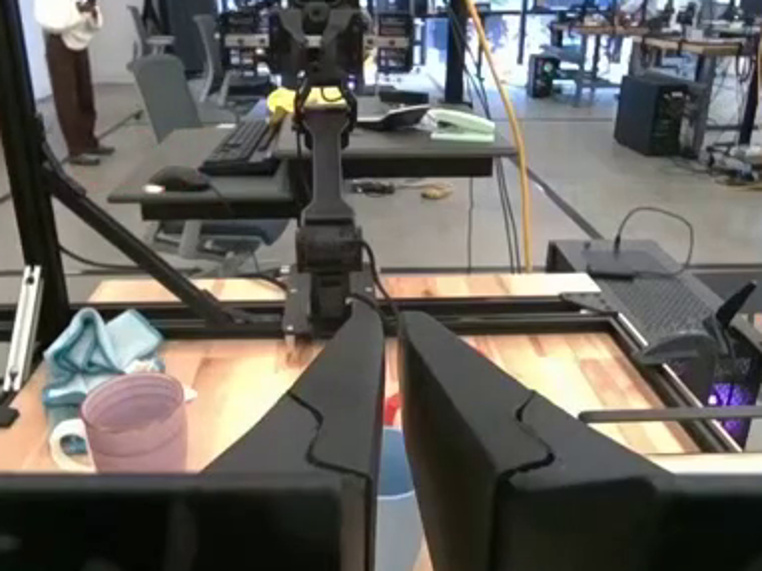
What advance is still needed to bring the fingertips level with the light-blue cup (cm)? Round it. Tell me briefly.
That'd be 26 cm.
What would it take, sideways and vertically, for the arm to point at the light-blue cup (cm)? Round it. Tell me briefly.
4 cm to the right and 32 cm down, then it's aligned.
